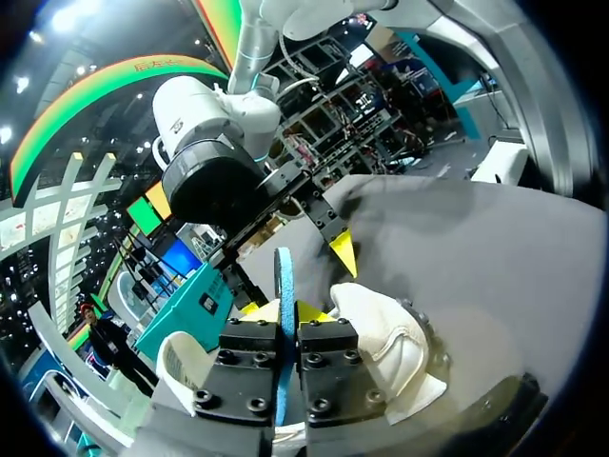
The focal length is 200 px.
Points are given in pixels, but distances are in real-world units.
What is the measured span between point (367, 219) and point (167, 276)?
214.77 inches

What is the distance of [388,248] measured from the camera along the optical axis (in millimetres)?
293

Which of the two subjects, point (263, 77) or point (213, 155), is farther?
point (263, 77)

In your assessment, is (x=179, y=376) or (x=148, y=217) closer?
(x=179, y=376)

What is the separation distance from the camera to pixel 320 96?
2.03m

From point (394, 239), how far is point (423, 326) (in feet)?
0.73

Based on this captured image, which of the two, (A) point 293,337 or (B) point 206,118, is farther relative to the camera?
(B) point 206,118

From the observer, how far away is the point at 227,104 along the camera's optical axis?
0.841 ft

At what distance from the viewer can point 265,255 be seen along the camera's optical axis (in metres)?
0.77

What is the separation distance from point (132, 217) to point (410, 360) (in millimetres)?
7612

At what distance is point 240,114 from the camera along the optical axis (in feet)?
0.86

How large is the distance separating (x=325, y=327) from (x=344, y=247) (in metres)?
0.08

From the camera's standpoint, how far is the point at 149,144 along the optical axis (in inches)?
179.91

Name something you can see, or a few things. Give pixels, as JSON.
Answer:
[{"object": "insole", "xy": [284, 276]}]

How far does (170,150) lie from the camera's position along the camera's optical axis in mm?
187

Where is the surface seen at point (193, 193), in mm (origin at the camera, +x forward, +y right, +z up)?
(131, -75, 24)

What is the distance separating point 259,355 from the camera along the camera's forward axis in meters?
0.07

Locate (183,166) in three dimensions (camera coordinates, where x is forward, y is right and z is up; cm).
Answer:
(11.9, -7.9, 4.2)
